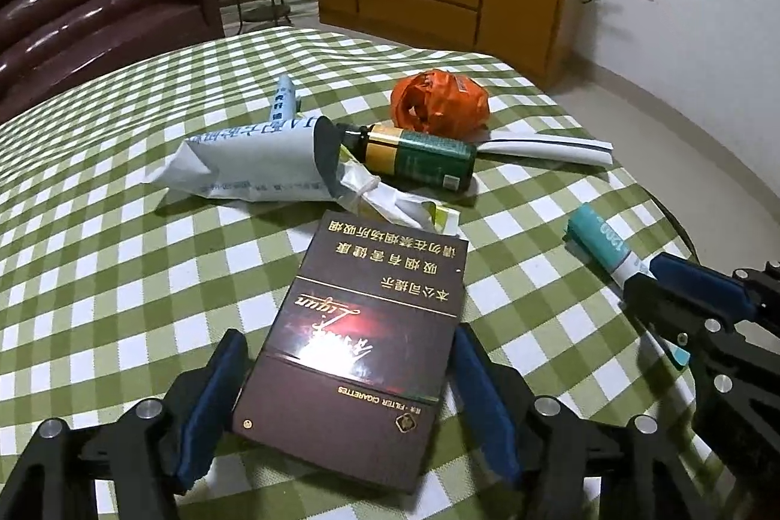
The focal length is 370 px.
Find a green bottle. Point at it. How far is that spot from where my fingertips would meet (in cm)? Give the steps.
Where the fingertips would meet: at (347, 340), depth ≈ 13.1 cm
Green bottle: at (429, 159), depth ≈ 15.7 cm
Ahead = object depth - fingertip depth = 15.7 - 13.1 = 2.6 cm
Right of the fingertips ≈ 3.6 cm
Down from the fingertips ≈ -7.2 cm
Total distance = √(ahead² + right² + down²) = √(2.6² + 3.6² + (-7.2)²) = 8.5 cm
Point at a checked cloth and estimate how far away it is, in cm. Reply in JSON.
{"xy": [50, 284], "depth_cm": 14.8}
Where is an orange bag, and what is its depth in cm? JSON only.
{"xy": [439, 103], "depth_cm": 16.3}
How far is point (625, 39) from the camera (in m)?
1.175
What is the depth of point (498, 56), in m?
1.291
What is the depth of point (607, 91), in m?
1.400
